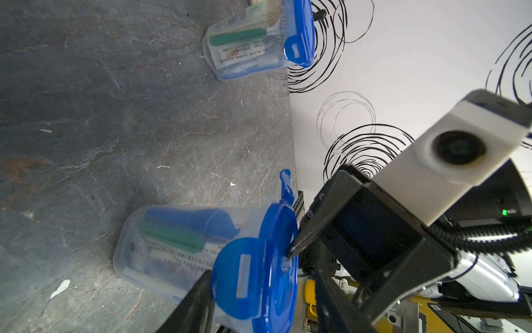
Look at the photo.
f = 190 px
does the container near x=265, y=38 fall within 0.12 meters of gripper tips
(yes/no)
No.
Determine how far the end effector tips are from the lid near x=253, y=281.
Around 1.0 centimeters.
